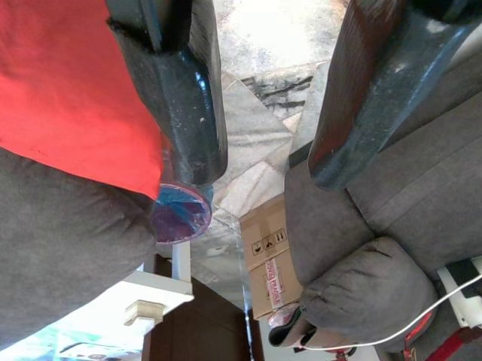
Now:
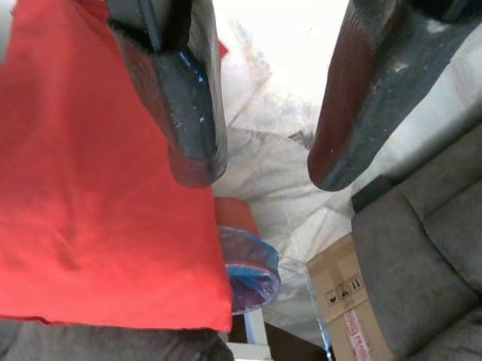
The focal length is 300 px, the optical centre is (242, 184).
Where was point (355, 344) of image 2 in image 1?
[270, 287]
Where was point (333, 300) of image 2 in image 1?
[258, 250]
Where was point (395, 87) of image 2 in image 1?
on the gripper
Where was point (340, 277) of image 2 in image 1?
[267, 230]
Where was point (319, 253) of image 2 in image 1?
[252, 209]
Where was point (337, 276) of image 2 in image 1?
[265, 229]
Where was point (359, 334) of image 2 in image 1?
[275, 278]
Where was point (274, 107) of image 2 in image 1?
[232, 46]
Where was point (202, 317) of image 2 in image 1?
[132, 174]
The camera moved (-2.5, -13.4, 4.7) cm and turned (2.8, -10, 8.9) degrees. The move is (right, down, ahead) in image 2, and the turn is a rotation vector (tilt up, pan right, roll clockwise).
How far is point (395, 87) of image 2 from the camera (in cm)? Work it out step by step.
Match in image 1: it moves with the camera, so can't triangulate
Depth by eye ≈ 5.5 cm
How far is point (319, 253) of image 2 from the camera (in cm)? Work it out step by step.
Match in image 1: (252, 209)
Lens distortion: small
Corrected for the turn = (252, 209) rotated by (-2.8, 10, -8.9) degrees = (310, 218)
Disparity in y = 218 − 253 = -35 px
Pixels from centre = 218 − 184 = 34 px
Depth = (focal length × move down − pixels from centre × move ahead) / disparity = (300 × (-13.4) − 34 × 4.7) / (-35) = (-4020 − 159.8) / (-35) = -4179.8 / (-35) = 119.4 cm
